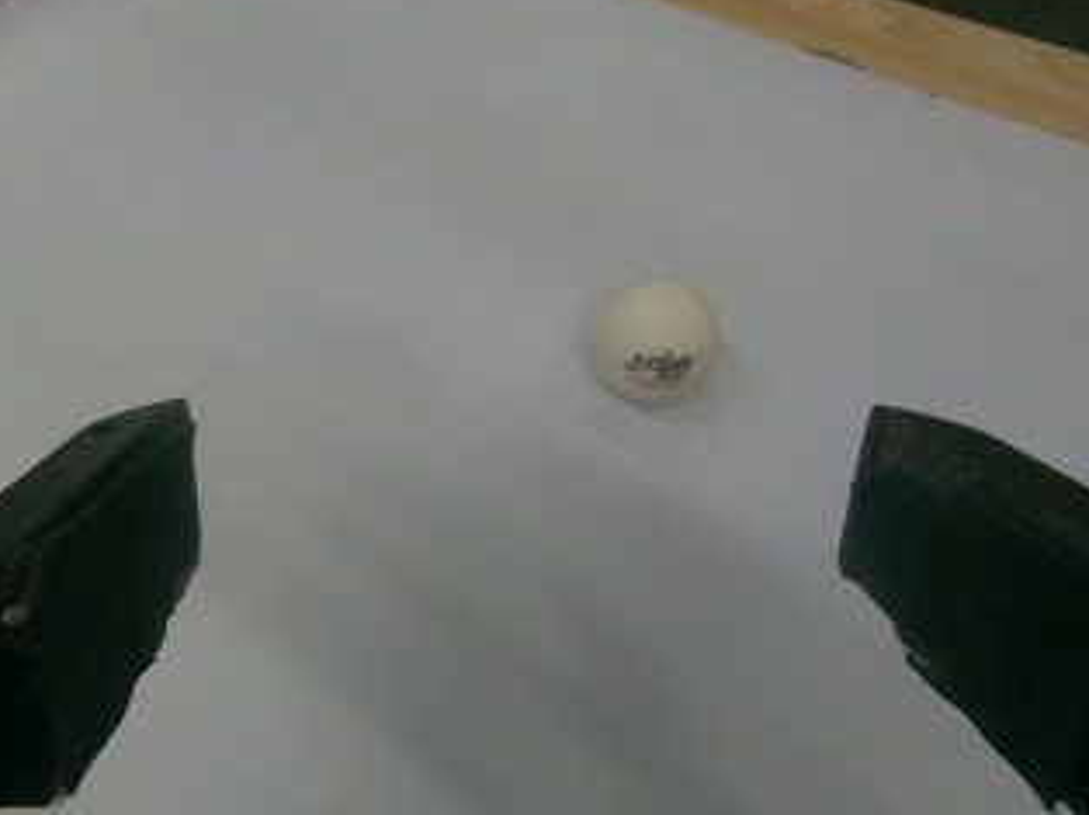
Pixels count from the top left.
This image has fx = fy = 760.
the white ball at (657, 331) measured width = 0.037 meters.
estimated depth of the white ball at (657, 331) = 0.223 meters.
